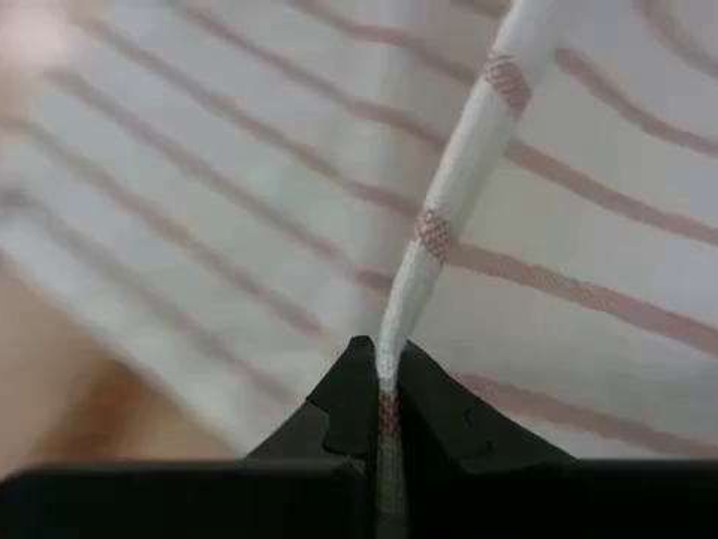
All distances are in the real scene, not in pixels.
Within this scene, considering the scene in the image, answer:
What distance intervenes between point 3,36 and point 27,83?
3.4cm

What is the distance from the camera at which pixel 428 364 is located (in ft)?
0.297

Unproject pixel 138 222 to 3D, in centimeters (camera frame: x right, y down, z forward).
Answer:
(-10.5, -2.2, 22.4)

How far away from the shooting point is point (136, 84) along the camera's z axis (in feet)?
0.764

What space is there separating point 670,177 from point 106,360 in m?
0.249

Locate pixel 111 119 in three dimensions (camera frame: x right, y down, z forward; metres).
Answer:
(-0.123, -0.074, 0.233)

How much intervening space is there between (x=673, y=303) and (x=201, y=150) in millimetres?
204

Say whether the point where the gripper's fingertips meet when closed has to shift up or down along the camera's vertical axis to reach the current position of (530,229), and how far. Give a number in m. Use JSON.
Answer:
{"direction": "up", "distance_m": 0.035}

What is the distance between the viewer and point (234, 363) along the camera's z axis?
0.210 metres

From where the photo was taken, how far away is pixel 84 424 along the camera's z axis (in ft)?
0.718

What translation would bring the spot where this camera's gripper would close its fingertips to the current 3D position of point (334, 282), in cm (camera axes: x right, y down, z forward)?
(-1.5, -1.5, 9.4)

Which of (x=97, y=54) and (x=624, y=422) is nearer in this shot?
(x=624, y=422)

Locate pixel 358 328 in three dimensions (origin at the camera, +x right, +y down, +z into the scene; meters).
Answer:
(-0.001, 0.024, 0.199)

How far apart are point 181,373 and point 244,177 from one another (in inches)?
3.66

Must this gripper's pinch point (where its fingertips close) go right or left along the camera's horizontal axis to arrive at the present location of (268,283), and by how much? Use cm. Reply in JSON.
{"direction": "left", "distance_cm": 4.4}

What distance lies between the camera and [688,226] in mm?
181

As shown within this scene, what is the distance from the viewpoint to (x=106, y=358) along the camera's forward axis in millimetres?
221

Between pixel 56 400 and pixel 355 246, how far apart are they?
0.529 feet

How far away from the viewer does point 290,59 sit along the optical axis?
22.3 cm

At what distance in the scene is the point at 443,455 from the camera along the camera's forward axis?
6.2 centimetres

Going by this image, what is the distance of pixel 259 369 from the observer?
0.208m

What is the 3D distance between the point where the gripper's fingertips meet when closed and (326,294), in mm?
97

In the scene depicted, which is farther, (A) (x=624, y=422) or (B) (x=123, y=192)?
(B) (x=123, y=192)

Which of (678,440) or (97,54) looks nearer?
(678,440)
